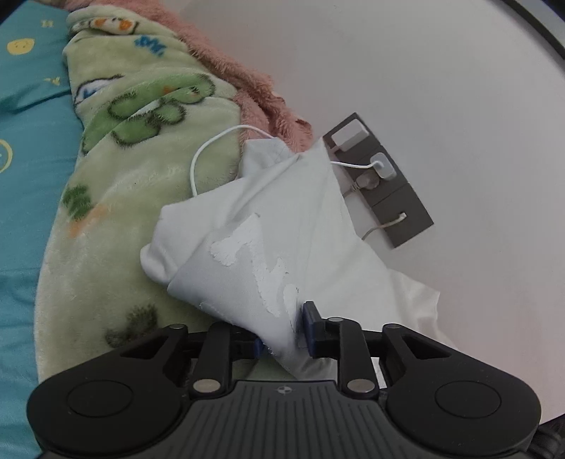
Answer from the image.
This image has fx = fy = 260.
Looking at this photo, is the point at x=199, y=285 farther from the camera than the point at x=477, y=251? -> Nope.
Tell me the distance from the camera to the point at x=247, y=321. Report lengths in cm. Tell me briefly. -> Close to 10.5 cm.
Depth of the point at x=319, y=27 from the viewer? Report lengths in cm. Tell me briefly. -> 42.5 cm from the camera.
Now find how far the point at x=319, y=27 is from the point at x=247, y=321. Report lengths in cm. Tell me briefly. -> Close to 61.0 cm.
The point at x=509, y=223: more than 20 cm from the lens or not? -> Yep.
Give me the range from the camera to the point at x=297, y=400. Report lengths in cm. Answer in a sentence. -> It's roughly 5.6 cm from the lens.
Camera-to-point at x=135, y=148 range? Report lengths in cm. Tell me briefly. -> Estimated at 20.9 cm.
